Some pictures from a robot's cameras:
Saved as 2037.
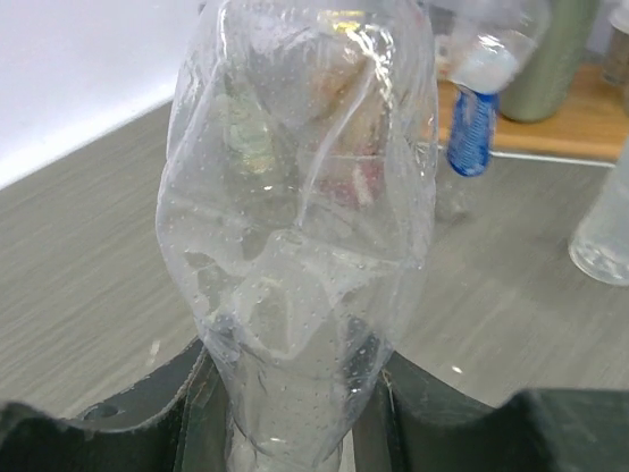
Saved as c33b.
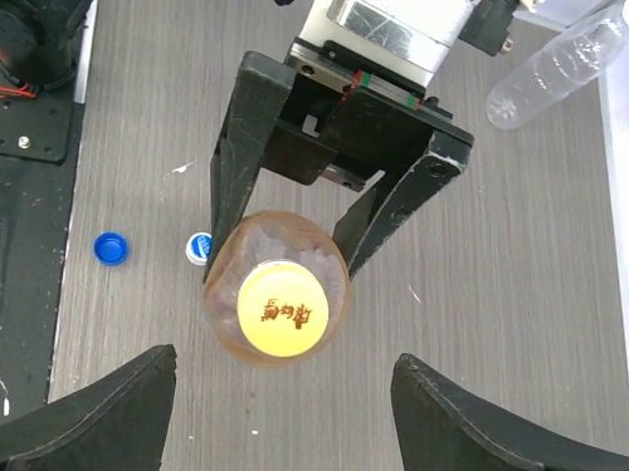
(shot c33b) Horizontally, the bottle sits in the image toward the right.
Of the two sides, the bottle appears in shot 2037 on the right.
